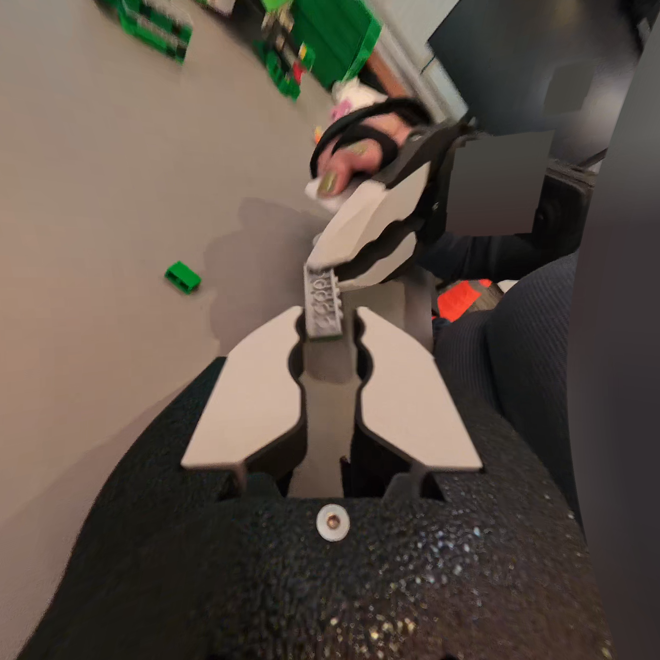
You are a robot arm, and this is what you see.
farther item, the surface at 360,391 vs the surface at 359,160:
surface at 359,160
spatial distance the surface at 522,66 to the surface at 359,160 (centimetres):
301
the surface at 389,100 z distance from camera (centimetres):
19
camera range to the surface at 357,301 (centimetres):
29
